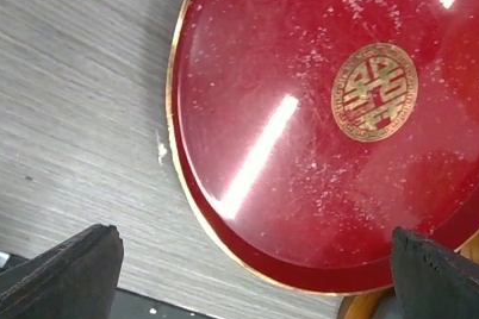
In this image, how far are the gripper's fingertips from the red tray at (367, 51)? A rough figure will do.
21 centimeters.
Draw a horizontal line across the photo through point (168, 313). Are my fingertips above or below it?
Above.
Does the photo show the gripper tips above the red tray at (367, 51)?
No.
